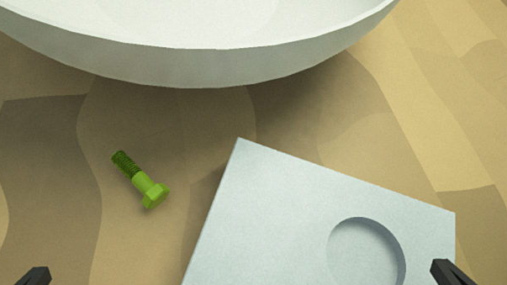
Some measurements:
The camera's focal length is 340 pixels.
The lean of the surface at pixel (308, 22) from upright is 59°.
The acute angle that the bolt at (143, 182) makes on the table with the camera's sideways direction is 43°.
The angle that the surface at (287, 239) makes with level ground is 0°.
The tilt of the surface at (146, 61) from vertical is 3°.
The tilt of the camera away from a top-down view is 30°.
